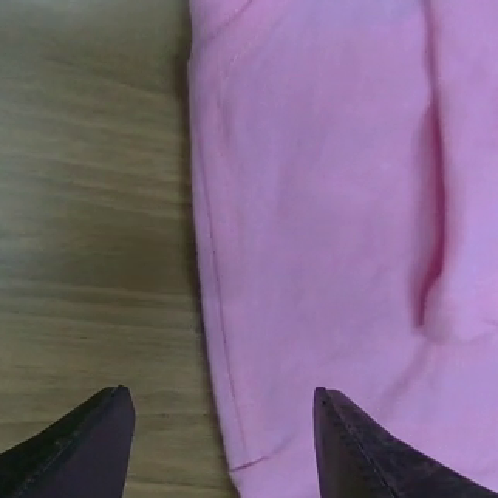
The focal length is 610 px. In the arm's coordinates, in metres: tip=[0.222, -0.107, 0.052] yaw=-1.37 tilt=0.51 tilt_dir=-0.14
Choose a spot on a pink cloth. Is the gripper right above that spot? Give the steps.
Pink cloth: at (466, 163)
Spot straight below the gripper: (201, 332)
Error right in the picture ≈ 0.080 m
Error up in the picture ≈ 0.049 m
Picture right, in the arm's axes = (cos(yaw), sin(yaw)) = (cos(-1.37), sin(-1.37)) = (0.199, -0.980)
Picture up, in the arm's axes = (-sin(yaw), cos(yaw)) = (0.980, 0.199)
Move = error right × picture right + error up × picture up = 0.080 × (0.199, -0.980) + 0.049 × (0.980, 0.199) = (0.064, -0.069) m
Goal = tip + move = (0.222, -0.107) + (0.064, -0.069) = (0.286, -0.176) m
Length of the move = √(0.064² + (-0.069)²) = 0.094 m
Lined up (within 0.02 m)? 0.094 ≥ 0.02, so no
